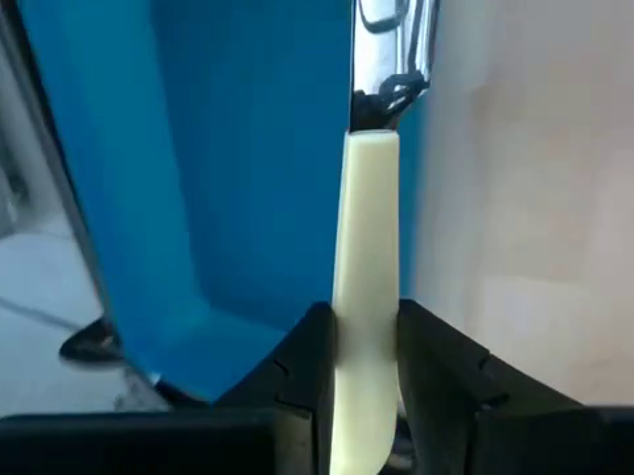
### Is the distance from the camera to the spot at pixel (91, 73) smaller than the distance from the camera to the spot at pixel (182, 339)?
Yes

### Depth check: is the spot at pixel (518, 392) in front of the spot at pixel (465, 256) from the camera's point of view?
Yes

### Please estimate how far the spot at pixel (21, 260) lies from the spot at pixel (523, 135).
Approximately 280.6 cm.

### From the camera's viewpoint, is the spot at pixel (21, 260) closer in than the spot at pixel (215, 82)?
No

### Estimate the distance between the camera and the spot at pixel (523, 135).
Approximately 18.8 cm.

